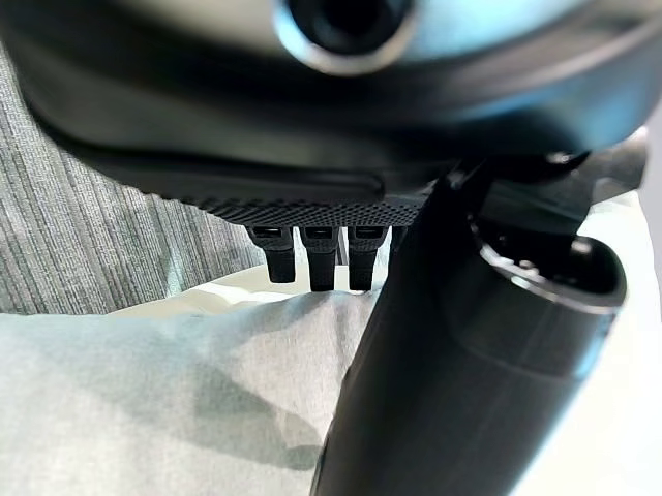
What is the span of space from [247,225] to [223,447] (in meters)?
0.082

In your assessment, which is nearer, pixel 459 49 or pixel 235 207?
pixel 459 49

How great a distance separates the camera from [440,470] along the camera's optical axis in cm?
6.8

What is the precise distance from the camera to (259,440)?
118mm

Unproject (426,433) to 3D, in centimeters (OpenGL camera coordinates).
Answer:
(1.7, -3.6, -6.5)

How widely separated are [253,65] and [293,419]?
119 mm

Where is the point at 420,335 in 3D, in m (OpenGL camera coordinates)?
(0.015, -0.015, -0.062)

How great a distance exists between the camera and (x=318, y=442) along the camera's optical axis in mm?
118

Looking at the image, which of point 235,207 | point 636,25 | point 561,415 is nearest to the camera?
point 636,25

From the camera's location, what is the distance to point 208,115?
0.049 m

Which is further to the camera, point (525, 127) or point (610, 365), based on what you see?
point (610, 365)

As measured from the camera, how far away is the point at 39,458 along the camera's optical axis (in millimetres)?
110

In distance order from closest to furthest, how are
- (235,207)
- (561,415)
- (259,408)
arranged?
(561,415) → (235,207) → (259,408)

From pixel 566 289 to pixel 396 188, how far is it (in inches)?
1.42

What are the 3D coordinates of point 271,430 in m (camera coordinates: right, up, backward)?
(-0.028, -0.065, -0.120)

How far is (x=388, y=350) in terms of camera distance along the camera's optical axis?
69 millimetres

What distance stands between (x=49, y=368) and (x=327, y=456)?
12.4 centimetres

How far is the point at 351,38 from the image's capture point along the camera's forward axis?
0.042 metres

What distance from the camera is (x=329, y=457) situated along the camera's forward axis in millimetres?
88

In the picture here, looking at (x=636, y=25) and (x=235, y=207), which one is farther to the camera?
(x=235, y=207)

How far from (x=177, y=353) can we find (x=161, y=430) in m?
0.029

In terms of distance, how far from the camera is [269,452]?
4.57 inches

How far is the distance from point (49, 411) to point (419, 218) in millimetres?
154
